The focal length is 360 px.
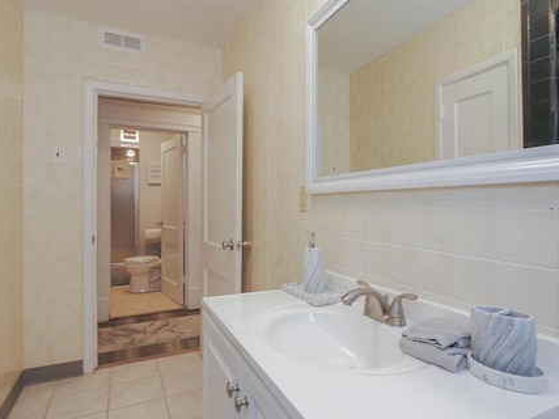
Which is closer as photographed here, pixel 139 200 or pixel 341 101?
pixel 341 101

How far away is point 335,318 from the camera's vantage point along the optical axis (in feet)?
3.81

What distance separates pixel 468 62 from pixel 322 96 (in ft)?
2.25

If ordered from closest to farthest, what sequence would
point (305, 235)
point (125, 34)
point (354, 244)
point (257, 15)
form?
point (354, 244), point (305, 235), point (257, 15), point (125, 34)

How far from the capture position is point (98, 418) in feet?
6.74

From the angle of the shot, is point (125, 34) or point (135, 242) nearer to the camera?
point (125, 34)

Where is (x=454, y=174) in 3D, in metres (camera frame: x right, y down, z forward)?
(0.44, -0.09, 0.86)

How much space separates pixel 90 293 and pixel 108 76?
1.54 m

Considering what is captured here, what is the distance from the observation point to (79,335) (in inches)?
102

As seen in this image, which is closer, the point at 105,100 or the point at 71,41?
the point at 71,41

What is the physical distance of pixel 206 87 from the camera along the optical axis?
292cm

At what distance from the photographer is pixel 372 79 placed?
4.02 feet

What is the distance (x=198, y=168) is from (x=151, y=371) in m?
2.12

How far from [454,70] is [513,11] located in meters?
0.18

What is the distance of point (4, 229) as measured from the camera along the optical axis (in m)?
2.10

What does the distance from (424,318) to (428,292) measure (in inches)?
2.8

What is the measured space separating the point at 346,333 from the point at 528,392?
560 millimetres

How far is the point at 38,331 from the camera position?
252 centimetres

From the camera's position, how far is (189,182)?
3.98 meters

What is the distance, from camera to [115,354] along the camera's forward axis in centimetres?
287

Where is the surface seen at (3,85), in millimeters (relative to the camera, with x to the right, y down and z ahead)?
(-1480, -670, 2040)

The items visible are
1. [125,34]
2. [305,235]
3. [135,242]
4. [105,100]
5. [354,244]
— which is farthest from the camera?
[135,242]

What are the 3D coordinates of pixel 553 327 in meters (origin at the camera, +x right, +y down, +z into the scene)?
(0.55, 0.24, 0.67)
